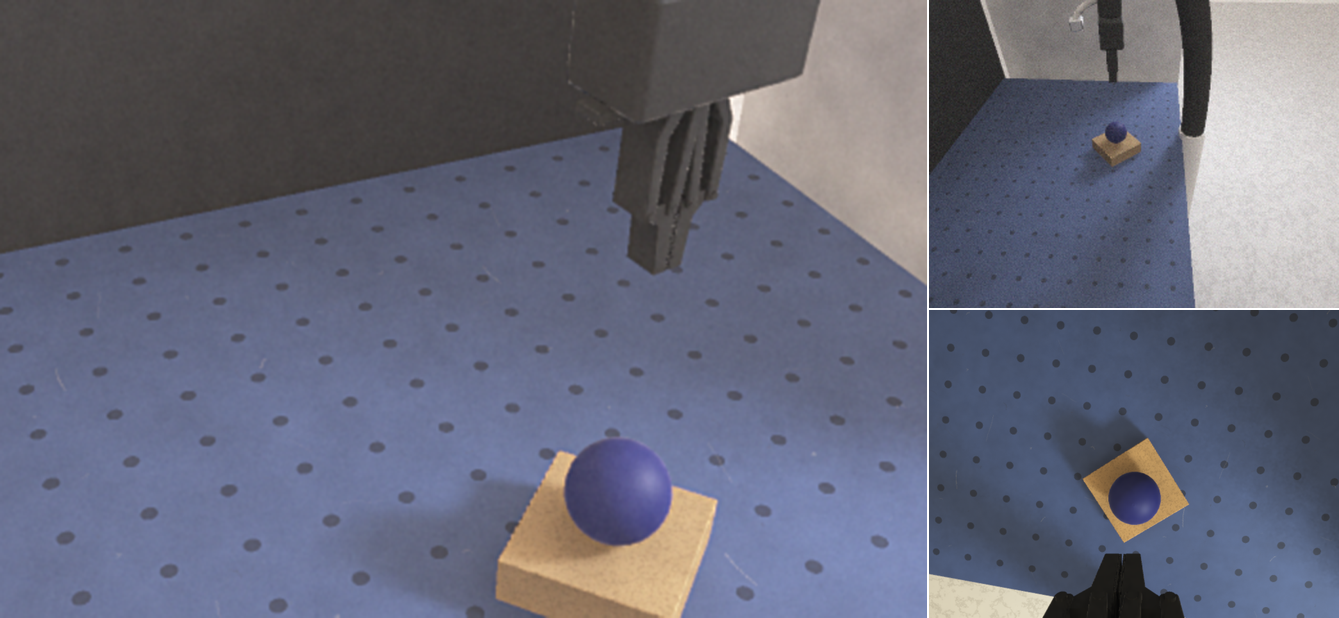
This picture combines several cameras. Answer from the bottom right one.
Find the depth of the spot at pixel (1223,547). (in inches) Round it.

roughly 15 inches

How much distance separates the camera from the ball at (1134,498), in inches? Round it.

roughly 11 inches

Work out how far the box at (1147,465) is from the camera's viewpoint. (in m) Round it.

roughly 0.34 metres

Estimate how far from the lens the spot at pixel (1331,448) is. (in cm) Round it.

roughly 36 centimetres

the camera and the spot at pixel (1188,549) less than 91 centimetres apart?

yes

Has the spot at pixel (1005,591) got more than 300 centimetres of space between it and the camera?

no

